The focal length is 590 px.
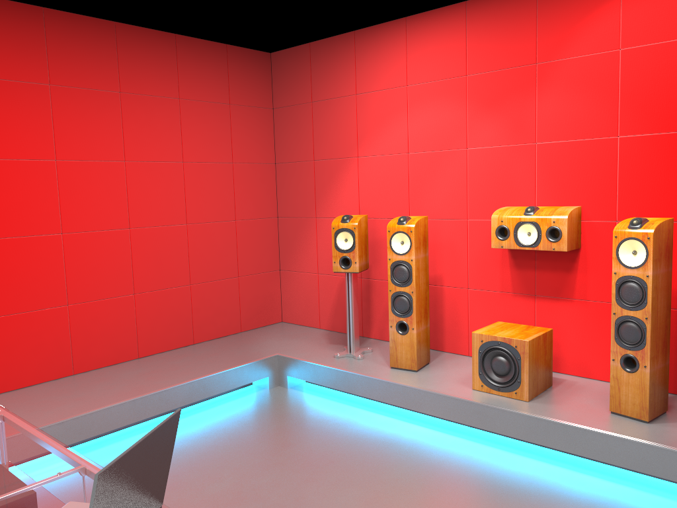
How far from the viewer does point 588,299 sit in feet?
12.1

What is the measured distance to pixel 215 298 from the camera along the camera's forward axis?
502 centimetres

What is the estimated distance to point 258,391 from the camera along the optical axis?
174 inches

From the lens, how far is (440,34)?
4.17 m

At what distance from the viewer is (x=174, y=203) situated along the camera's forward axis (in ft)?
15.4

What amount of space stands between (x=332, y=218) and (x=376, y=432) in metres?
2.02

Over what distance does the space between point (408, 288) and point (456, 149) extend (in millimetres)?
1072

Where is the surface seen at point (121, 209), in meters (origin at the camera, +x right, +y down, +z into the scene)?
(-1.61, -0.33, 4.35)

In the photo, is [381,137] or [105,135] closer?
[105,135]

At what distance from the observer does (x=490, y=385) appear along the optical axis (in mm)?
3504

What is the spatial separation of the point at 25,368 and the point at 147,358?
863 millimetres

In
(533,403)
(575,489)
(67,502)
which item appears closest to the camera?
(67,502)

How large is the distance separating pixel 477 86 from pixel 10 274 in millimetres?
3339

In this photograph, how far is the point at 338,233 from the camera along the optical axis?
4.25 metres

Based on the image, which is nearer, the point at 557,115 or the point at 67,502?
the point at 67,502

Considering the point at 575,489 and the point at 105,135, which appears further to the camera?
the point at 105,135

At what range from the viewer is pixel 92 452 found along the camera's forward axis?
136 inches

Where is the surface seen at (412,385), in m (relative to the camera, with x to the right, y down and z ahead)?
(0.47, 0.83, 3.69)

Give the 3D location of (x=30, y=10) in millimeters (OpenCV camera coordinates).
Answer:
(-2002, -1582, 3806)

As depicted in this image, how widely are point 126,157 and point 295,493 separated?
9.00 ft

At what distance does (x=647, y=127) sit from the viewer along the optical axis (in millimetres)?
3351

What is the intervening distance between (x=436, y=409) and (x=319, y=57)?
305 cm

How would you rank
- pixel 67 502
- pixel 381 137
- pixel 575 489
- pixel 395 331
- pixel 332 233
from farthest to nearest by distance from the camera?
pixel 381 137, pixel 332 233, pixel 395 331, pixel 575 489, pixel 67 502
